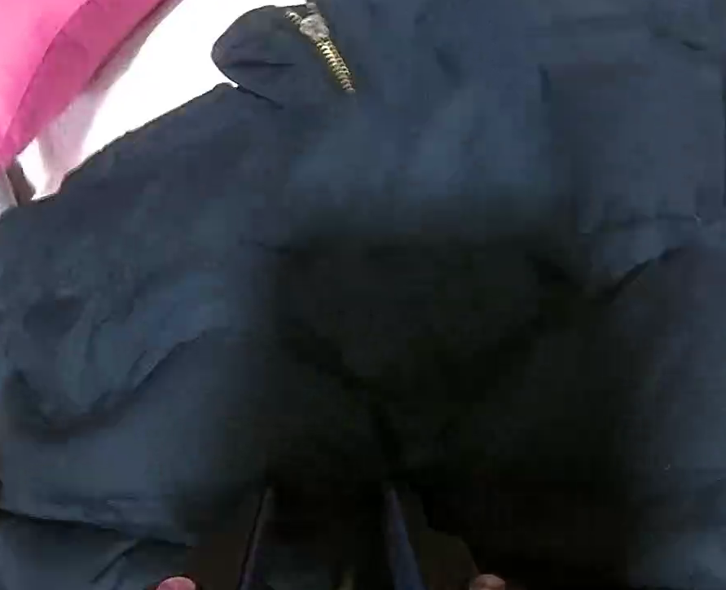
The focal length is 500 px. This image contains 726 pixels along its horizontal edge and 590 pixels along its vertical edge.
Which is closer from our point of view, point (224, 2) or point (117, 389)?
point (117, 389)

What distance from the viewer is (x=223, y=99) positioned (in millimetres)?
239

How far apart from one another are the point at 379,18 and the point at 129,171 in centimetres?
14.9

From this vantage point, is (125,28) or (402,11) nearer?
(402,11)

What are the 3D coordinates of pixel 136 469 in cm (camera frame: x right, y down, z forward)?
(-8.3, 6.3, 16.2)

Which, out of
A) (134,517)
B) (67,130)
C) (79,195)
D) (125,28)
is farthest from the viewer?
(67,130)

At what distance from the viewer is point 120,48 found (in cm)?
39.4

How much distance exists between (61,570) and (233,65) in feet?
0.819

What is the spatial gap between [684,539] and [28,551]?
0.264m

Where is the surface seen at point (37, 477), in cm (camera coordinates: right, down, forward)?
(-14.6, 7.8, 17.8)

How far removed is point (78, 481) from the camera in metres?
0.171

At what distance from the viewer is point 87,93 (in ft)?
1.375

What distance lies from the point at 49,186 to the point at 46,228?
0.954ft

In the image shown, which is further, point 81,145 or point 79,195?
point 81,145

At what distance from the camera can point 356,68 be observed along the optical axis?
185 mm

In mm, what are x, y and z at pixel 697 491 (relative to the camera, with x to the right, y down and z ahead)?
(91, 48, 104)

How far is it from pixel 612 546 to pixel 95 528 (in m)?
0.194

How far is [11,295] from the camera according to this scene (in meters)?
0.221

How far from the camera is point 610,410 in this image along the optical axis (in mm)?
123

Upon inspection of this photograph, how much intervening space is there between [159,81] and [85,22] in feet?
0.314

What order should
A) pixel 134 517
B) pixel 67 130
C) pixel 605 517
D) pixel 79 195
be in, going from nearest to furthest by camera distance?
pixel 605 517
pixel 134 517
pixel 79 195
pixel 67 130

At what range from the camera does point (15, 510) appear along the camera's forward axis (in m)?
0.178

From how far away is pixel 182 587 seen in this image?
0.221ft
